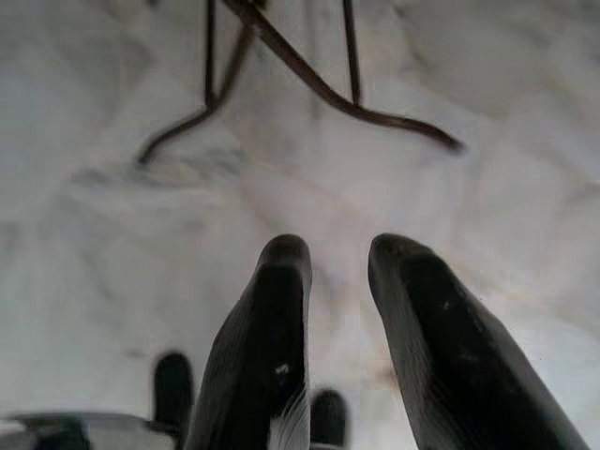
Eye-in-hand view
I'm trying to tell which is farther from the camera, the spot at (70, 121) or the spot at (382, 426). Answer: spot at (70, 121)
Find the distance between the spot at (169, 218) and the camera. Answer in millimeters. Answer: 782
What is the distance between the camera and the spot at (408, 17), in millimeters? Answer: 854
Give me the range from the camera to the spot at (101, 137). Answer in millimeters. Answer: 843
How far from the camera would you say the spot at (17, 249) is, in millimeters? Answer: 813
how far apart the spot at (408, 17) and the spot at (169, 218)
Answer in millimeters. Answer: 697
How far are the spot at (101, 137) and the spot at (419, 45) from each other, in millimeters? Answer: 741
